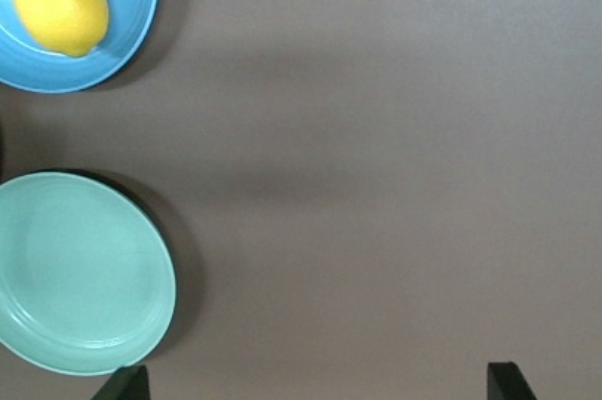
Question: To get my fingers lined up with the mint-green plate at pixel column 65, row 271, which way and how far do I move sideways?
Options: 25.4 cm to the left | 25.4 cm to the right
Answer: 25.4 cm to the left

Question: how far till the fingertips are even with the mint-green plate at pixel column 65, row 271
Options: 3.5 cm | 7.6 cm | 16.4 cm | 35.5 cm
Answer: 35.5 cm

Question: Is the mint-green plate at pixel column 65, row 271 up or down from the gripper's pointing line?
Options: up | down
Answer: down

